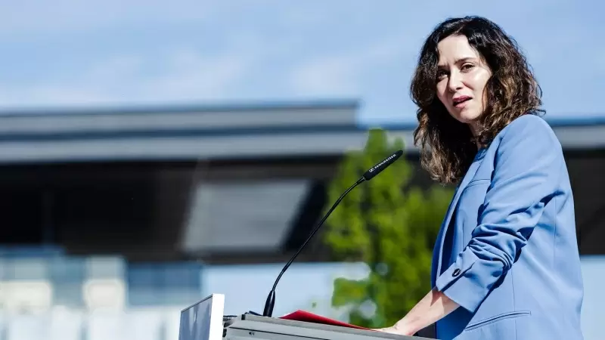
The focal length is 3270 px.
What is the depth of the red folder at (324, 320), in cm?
626.5
